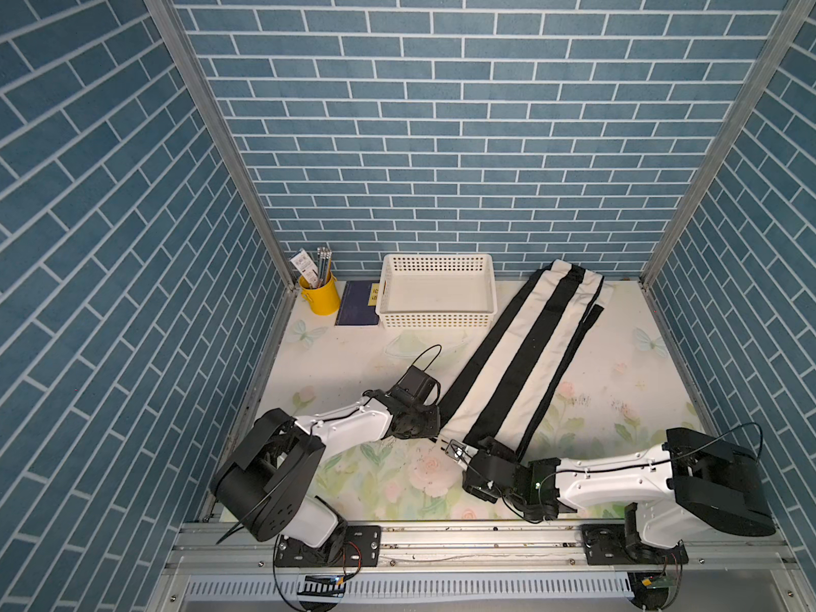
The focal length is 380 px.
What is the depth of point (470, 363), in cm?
101.7
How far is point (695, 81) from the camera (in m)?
0.821
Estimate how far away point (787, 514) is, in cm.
75.7
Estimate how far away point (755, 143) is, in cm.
83.1
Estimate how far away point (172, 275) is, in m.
0.744
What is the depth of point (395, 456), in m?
0.873
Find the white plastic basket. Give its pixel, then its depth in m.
(417, 289), 1.200 m
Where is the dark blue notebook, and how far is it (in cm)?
(355, 309), 113.2 cm
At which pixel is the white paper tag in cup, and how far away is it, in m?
(304, 263), 1.058 m
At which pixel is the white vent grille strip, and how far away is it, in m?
(417, 581), 0.718 m
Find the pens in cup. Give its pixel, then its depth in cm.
(324, 254), 104.4 cm
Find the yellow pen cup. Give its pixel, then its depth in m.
(325, 299), 1.084 m
